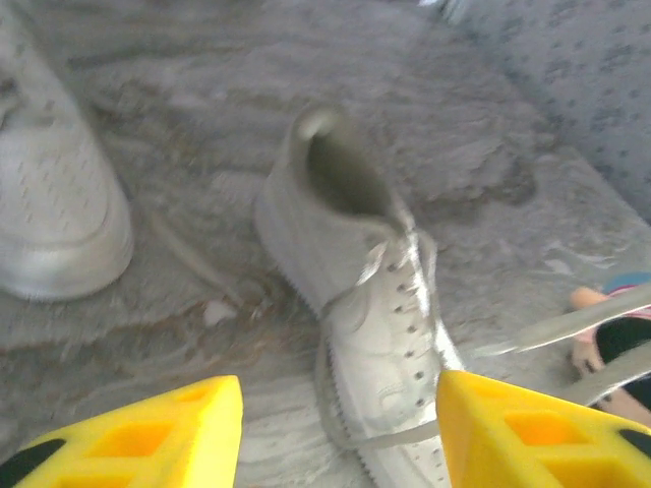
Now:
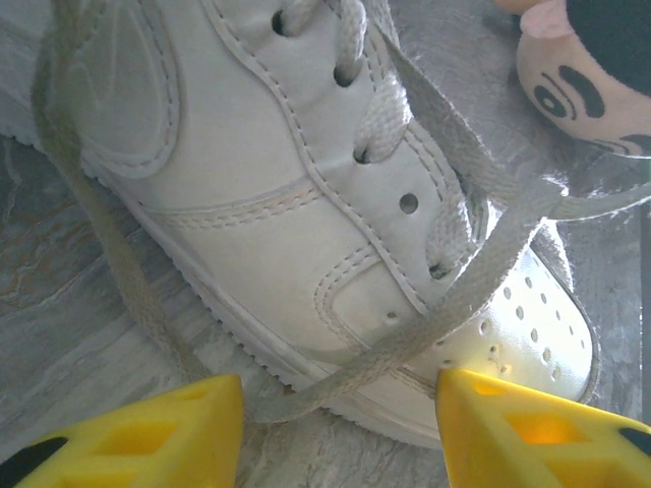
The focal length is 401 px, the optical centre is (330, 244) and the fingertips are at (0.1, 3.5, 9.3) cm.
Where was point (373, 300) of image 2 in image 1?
[397, 404]
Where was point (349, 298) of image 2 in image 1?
[389, 400]
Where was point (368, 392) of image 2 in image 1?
[383, 454]
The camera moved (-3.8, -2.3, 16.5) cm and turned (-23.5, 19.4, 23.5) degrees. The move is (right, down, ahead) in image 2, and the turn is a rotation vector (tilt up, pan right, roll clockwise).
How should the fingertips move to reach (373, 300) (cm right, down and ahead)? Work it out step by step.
In image 1: (397, 404)
Lens distortion: small
With the camera's turn undone = (397, 404) rotated by (23.5, -19.4, -23.5) degrees = (283, 224)
Shift in x = 283 − 373 = -90 px
Pixels from centre = 283 − 330 = -47 px
Depth = (focal length × move right − pixels from centre × move ahead) / shift = (401 × (-3.8) − (-47) × 16.5) / (-90) = (-1523.8 − (-775.5)) / (-90) = -748.3 / (-90) = 8.3 cm
Right of the camera = (x − centre x) × depth / focal length = (373 − 330) × 8.3 / 401 = 0.9 cm
Down from the camera = (y − centre y) × depth / focal length = (300 − 244) × 8.3 / 401 = 1.2 cm
Offset = (right, down, depth) − fingertips = (0.9, 1.2, 8.3) − (0.1, 3.5, 9.3) = (0.8, -2.3, -1.0) cm
Would the fingertips close on that exact spot? no
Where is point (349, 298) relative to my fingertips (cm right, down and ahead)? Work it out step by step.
In image 1: (389, 400)
Lens distortion: small
With the camera's turn undone = (389, 400) rotated by (23.5, -19.4, -23.5) degrees = (275, 224)
Shift in x = 275 − 349 = -74 px
Pixels from centre = 275 − 330 = -55 px
Depth = (focal length × move right − pixels from centre × move ahead) / shift = (401 × (-3.8) − (-55) × 16.5) / (-74) = (-1523.8 − (-907.5)) / (-74) = -616.3 / (-74) = 8.3 cm
Right of the camera = (x − centre x) × depth / focal length = (349 − 330) × 8.3 / 401 = 0.4 cm
Down from the camera = (y − centre y) × depth / focal length = (298 − 244) × 8.3 / 401 = 1.1 cm
Offset = (right, down, depth) − fingertips = (0.4, 1.1, 8.3) − (0.1, 3.5, 9.3) = (0.3, -2.4, -1.0) cm
Would the fingertips close on that exact spot? no
